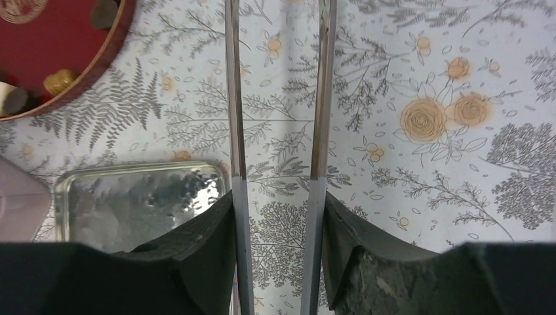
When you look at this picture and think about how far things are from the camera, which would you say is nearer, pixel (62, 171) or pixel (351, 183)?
pixel (351, 183)

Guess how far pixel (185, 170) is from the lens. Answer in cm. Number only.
28.0

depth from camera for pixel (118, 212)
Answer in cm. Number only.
28.7

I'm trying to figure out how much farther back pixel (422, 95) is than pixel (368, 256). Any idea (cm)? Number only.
19.0

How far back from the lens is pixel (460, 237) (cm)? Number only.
24.5

